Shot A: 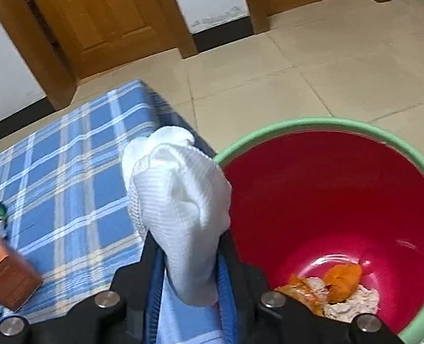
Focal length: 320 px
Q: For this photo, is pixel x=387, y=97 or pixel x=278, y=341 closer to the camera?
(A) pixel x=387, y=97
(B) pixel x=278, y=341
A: B
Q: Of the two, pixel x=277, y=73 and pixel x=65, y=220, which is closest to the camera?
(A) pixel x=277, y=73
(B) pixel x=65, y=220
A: B
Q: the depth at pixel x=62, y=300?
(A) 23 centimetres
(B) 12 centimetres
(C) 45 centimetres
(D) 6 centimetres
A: A
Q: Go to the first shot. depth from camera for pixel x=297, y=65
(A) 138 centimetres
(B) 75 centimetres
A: A
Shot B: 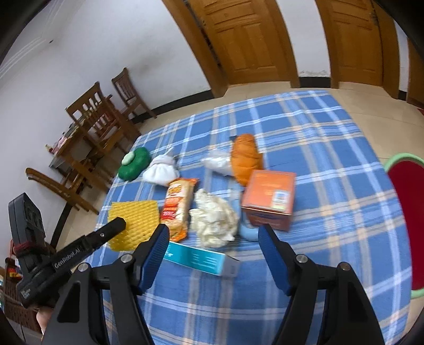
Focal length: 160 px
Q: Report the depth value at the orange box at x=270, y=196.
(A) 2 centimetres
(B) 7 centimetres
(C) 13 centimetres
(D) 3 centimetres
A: C
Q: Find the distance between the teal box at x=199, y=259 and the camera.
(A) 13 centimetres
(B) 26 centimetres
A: A
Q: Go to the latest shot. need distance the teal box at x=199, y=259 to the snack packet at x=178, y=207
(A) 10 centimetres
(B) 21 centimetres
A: A
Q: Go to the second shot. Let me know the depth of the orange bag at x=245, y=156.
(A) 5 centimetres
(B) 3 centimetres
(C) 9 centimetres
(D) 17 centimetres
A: D
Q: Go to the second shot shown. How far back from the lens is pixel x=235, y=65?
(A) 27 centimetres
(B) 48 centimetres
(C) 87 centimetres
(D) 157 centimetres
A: D
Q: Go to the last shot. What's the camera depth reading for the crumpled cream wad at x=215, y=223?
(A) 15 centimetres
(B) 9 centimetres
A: A
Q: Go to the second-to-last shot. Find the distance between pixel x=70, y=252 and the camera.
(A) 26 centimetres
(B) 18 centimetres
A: A
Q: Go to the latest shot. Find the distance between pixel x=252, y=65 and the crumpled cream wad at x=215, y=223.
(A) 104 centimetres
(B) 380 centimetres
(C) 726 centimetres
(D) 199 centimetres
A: D
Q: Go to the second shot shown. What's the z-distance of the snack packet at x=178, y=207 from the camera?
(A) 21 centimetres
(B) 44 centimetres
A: A
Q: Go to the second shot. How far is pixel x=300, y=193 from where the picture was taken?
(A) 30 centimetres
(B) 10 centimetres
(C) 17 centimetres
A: C
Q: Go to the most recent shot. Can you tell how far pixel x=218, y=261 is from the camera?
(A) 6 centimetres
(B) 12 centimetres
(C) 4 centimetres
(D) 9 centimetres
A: B
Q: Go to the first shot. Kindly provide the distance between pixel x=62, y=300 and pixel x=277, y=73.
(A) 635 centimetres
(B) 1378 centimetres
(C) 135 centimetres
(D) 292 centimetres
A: C
